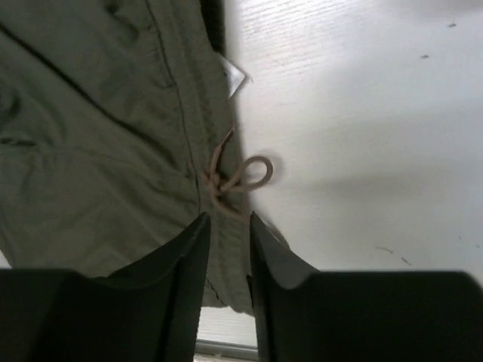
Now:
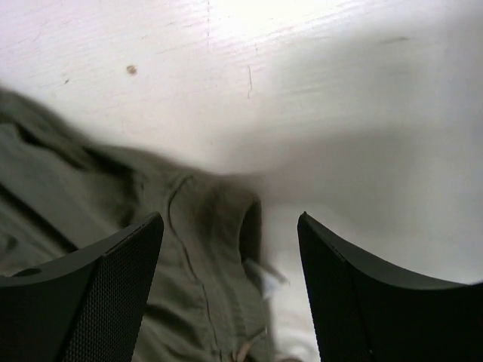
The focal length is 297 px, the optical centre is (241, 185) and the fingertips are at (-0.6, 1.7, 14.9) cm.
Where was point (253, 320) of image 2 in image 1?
[221, 114]
